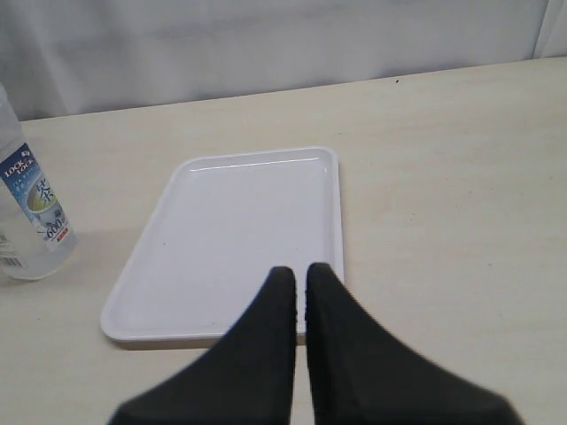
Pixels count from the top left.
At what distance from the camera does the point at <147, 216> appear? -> Around 478 mm.
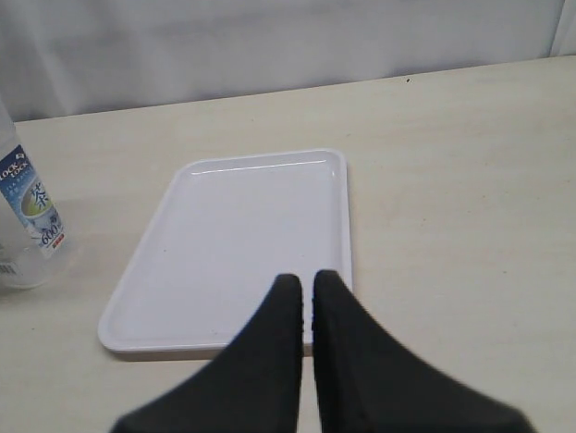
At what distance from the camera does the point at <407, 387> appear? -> Around 65 mm.
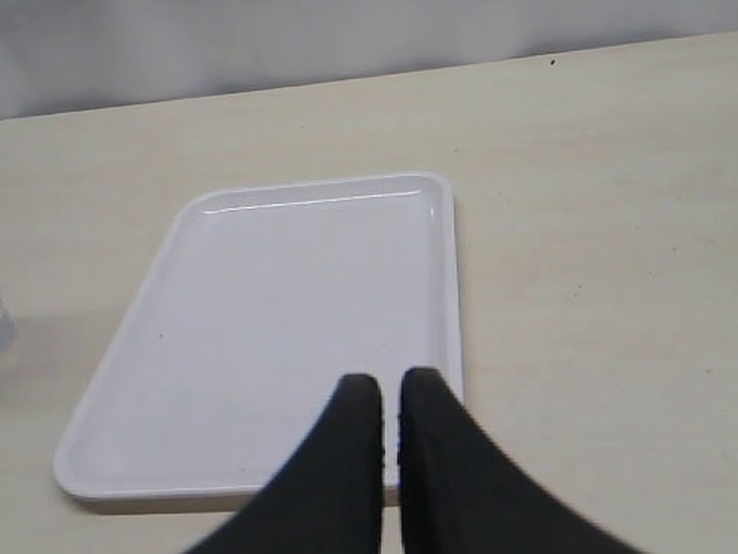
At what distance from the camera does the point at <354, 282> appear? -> Around 449 mm.
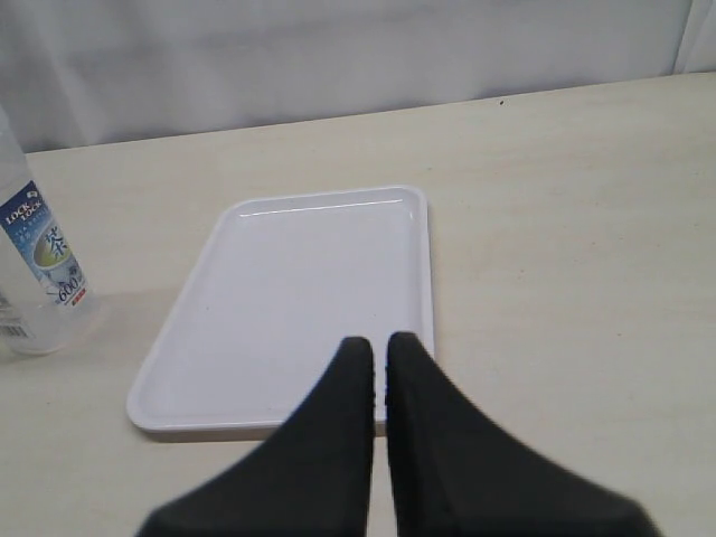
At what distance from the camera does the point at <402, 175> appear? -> Around 570 mm.
